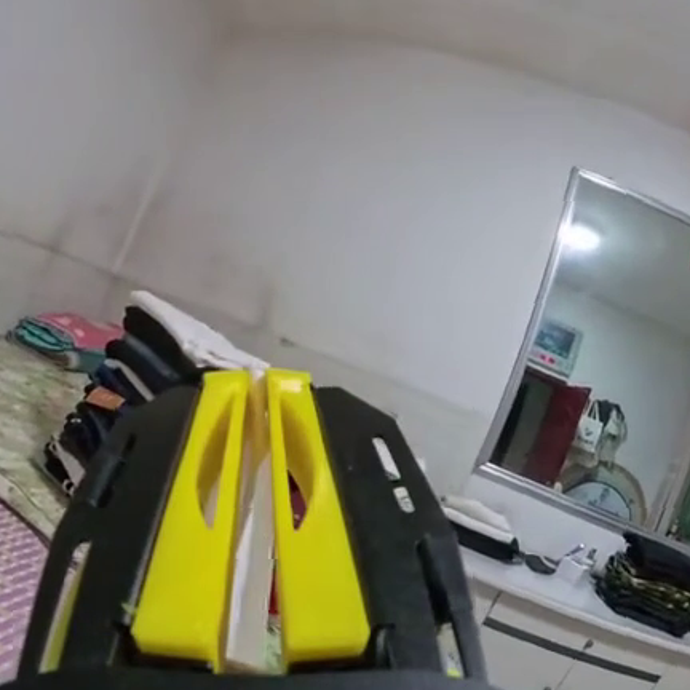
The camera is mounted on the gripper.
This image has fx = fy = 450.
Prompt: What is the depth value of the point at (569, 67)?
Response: The camera is 6.8 ft from the point at (569, 67).

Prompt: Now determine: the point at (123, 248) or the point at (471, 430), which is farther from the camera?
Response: The point at (123, 248), by depth.

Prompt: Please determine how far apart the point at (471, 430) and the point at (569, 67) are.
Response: roughly 6.6 ft

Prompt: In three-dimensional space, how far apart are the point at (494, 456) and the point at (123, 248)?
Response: Roughly 8.3 ft in a straight line.

